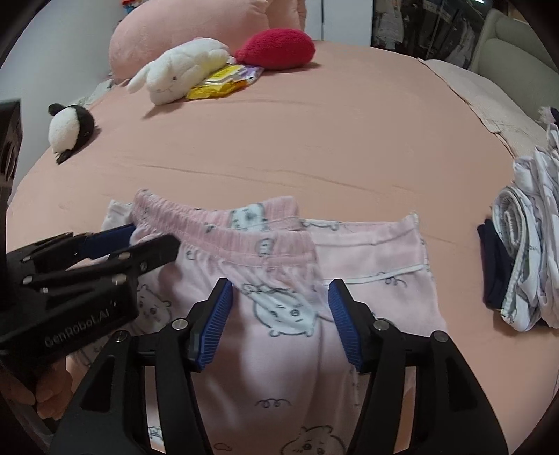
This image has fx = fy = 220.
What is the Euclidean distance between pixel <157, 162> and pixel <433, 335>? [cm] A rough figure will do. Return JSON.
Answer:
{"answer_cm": 31}
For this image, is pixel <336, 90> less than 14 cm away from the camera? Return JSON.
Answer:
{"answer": false}
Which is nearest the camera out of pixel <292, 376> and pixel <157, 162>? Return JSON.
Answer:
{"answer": "pixel <292, 376>"}
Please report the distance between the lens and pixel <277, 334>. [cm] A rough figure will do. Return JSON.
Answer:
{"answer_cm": 11}
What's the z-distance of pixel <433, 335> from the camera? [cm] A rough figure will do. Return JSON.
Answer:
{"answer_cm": 6}
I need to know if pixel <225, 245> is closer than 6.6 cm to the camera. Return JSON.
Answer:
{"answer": false}
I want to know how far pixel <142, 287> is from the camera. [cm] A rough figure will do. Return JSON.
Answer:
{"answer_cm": 13}
